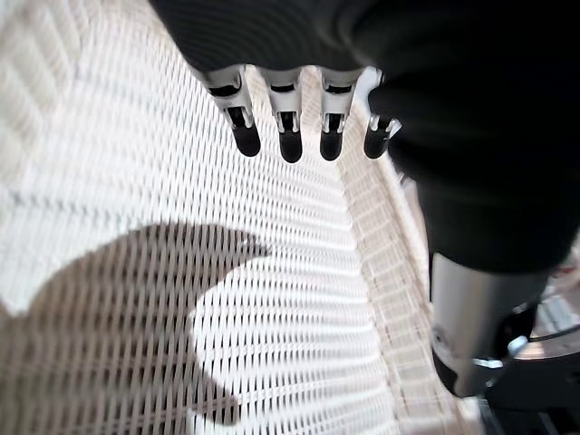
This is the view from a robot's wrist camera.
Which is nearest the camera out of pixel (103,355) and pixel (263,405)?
I'd say pixel (103,355).
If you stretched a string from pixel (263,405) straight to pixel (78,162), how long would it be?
~209mm
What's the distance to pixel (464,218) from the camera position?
About 57mm.
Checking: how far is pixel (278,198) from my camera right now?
Maybe 296mm.
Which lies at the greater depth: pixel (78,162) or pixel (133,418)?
Pixel (78,162) sits farther back.
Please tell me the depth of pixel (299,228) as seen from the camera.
It's about 296mm away.
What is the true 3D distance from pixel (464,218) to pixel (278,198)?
Somewhere around 247mm.
